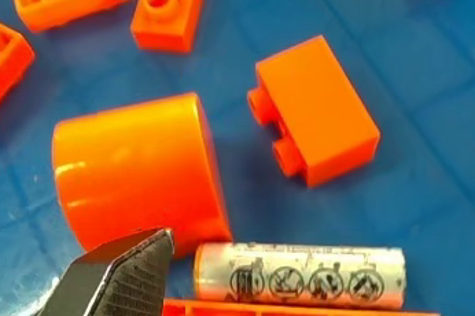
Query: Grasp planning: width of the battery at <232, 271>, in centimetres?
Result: 1.3cm
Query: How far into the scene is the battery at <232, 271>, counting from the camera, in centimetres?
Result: 12.7cm
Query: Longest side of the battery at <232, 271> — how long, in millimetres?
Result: 49mm
